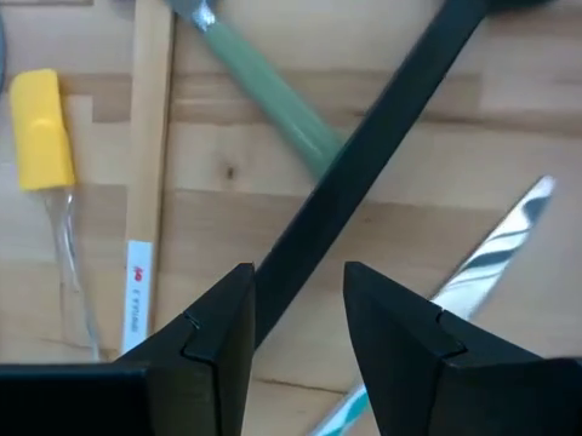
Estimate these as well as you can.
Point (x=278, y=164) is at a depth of 18.5 cm.
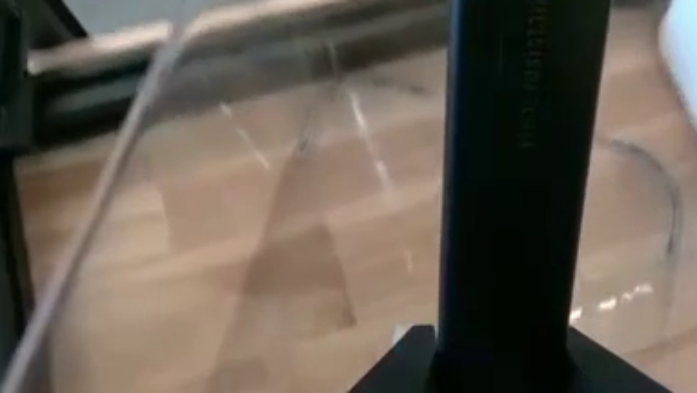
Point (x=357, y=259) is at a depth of 20.9 cm.
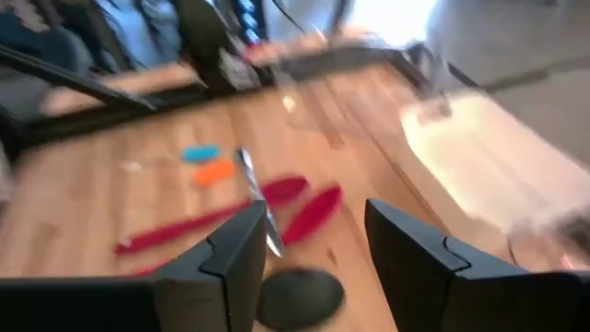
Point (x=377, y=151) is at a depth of 47.2 cm.
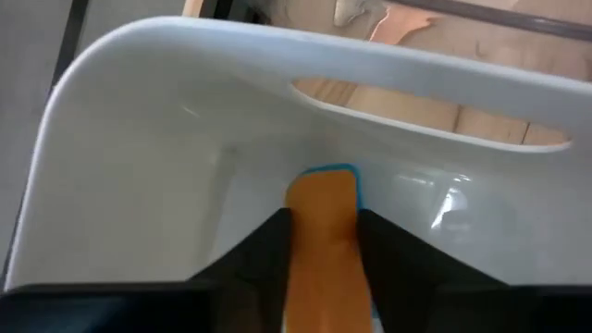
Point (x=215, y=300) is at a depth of 3.6 cm.
